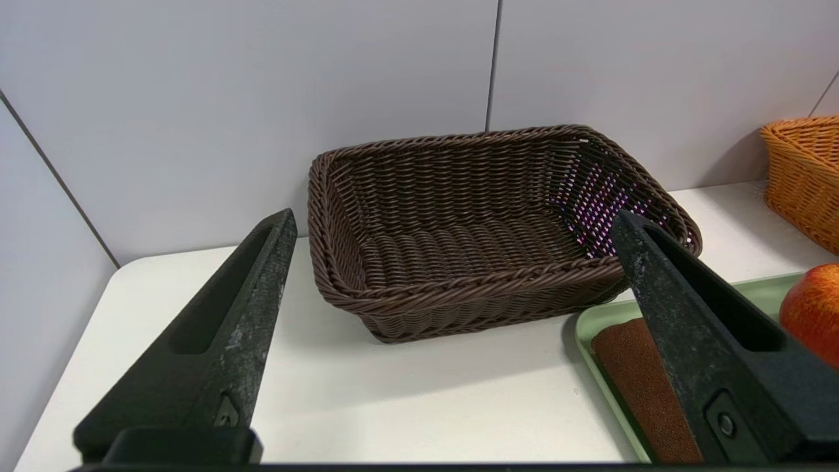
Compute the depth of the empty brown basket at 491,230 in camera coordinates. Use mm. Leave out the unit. 466
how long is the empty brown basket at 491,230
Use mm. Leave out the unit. 298
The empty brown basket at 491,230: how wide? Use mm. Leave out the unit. 190
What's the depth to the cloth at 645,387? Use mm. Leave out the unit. 290
